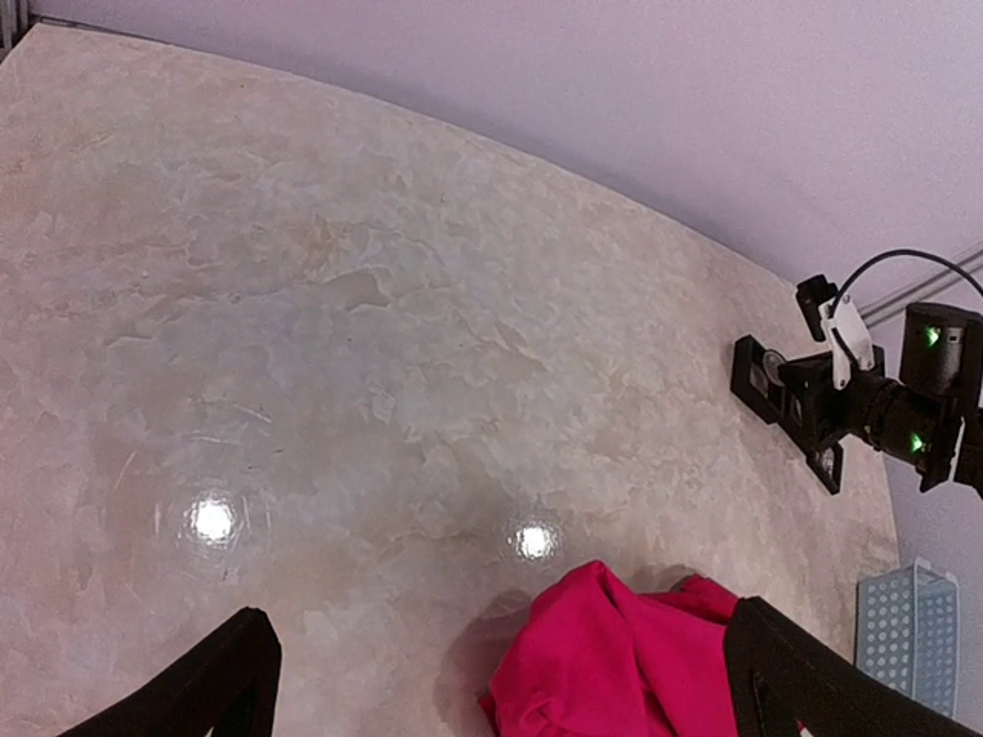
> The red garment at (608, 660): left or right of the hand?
right
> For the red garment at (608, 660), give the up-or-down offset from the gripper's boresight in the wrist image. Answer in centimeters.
down: 13.4
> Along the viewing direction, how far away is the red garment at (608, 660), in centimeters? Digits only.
22.3
